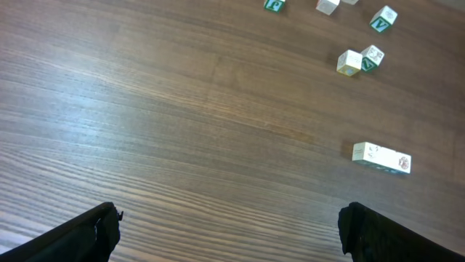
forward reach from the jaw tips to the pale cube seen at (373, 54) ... 37 centimetres
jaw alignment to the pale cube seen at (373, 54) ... right by 25 centimetres; up by 1 centimetre
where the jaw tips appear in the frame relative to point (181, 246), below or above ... above
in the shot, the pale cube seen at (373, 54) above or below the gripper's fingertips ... above
